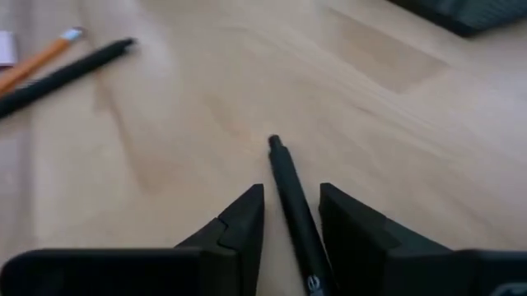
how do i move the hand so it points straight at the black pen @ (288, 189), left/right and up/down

left by 1 millimetre and up by 2 millimetres

